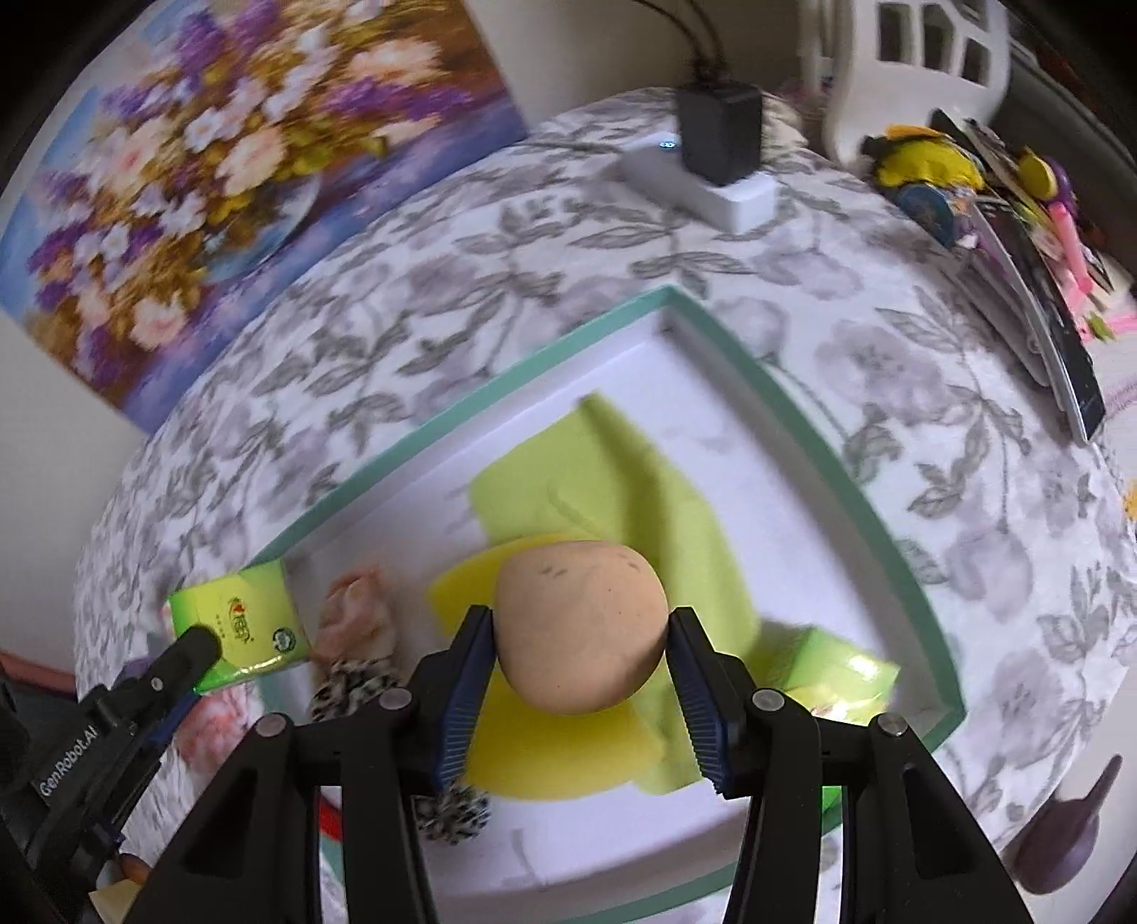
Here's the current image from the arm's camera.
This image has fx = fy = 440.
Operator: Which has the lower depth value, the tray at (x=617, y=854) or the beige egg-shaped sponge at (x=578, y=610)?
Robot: beige egg-shaped sponge
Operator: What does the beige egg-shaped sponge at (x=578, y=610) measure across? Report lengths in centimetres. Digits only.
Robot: 4.5
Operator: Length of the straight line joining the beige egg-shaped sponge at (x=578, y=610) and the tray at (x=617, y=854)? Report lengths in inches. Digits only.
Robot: 5.2
